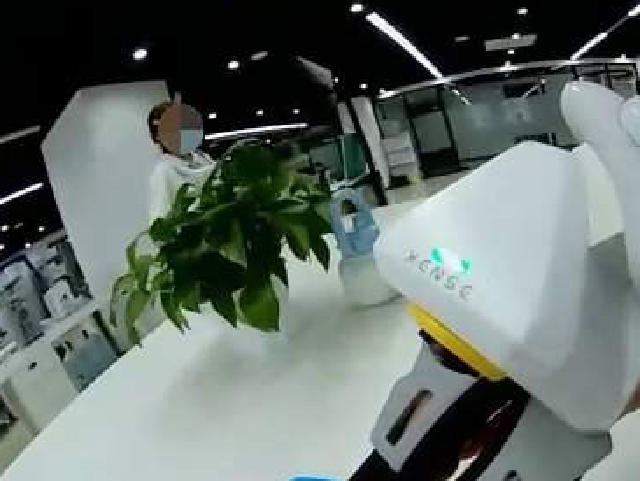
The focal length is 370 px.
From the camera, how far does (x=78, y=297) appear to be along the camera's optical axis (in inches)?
111.69

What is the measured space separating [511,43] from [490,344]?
19.635 ft

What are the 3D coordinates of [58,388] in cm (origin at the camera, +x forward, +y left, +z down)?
(187.2, 179.3, 85.7)

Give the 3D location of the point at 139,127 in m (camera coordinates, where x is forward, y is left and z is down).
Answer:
(3.210, 1.766, -1.177)

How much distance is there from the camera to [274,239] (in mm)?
540

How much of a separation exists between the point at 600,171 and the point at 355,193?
595mm

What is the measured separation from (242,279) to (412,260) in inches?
18.31

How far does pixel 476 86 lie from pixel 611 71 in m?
2.315

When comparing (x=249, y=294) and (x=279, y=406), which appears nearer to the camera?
(x=279, y=406)

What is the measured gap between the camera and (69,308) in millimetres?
2691

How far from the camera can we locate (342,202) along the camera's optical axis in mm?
637

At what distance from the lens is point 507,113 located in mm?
5058

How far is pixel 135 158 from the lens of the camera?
124.41 inches

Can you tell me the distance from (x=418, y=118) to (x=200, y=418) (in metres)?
5.912

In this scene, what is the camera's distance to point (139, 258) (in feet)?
1.802

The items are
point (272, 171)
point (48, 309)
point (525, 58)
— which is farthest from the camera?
point (525, 58)

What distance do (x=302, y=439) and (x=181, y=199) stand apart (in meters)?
0.410

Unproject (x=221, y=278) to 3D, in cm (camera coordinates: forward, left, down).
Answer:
(51.1, 14.0, 5.0)

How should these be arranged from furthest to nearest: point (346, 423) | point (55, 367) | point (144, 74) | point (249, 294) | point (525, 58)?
point (525, 58), point (144, 74), point (55, 367), point (249, 294), point (346, 423)

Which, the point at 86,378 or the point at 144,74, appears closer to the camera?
the point at 86,378

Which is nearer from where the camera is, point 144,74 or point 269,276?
point 269,276

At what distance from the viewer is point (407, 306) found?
588mm

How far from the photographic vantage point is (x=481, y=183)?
0.074 m
